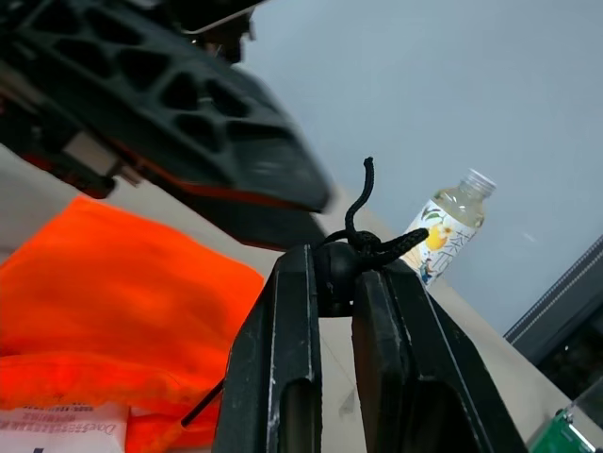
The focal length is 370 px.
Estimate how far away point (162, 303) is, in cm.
21.3
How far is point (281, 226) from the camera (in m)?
0.104
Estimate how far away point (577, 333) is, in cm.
62.2
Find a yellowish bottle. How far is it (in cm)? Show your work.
Pixel: (453, 216)
Edge pixels: (425, 205), (467, 241)
Apparent size = √((467 - 425)² + (241 - 205)²) = 55 px
Actual size ≈ 6.4 cm
Depth = focal length · actual size / apparent size = 370 · 6.4 / 55 = 43.1 cm
